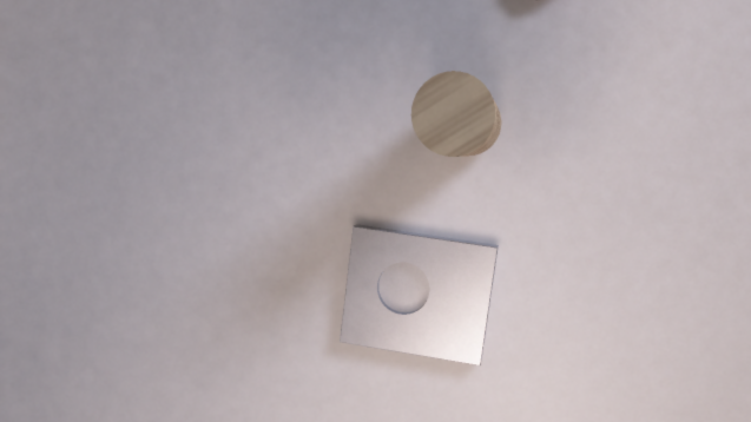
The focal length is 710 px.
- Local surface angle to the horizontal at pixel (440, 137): 0°
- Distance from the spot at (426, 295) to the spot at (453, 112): 118 millimetres
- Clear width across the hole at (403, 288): 26 millimetres
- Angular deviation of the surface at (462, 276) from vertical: 90°
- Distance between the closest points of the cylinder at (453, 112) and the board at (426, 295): 41 millimetres
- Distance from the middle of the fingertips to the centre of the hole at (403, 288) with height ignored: 36 millimetres
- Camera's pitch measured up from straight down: 13°
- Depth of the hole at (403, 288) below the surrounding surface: 4 millimetres
